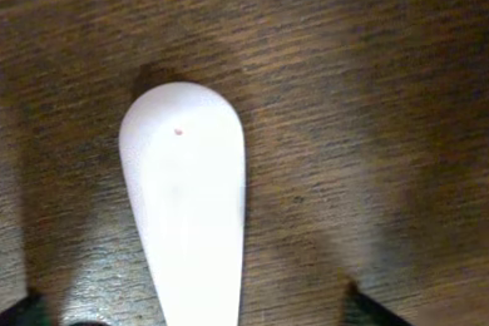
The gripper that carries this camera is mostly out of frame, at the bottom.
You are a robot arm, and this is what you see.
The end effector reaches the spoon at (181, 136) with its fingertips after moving zero inches to the left, two inches up and zero inches back.
